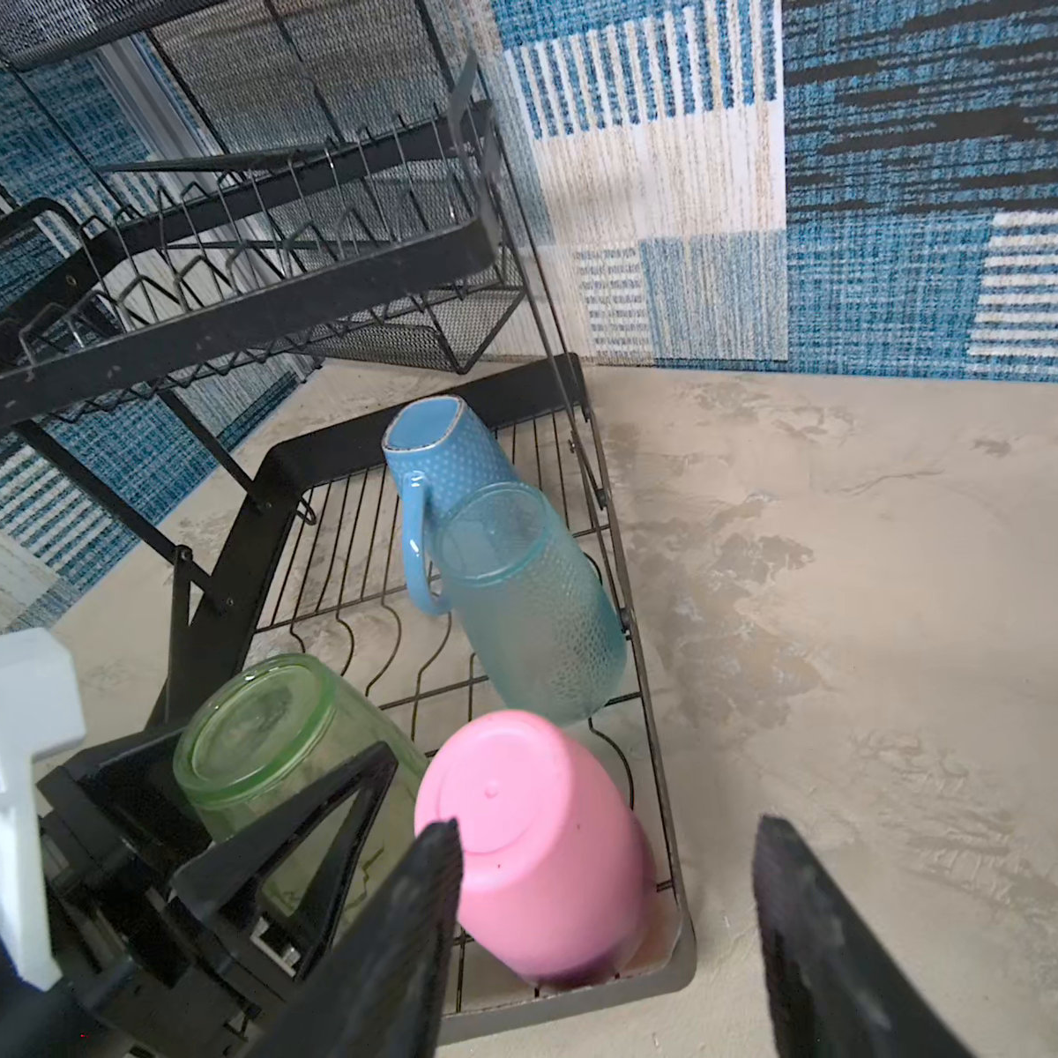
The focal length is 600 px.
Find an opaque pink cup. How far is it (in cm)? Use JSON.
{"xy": [554, 839], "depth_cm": 19.8}
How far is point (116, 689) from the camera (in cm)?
47.8
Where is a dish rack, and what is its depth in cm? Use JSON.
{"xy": [307, 582], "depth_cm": 47.8}
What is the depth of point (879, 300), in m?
0.482
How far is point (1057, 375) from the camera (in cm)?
46.4
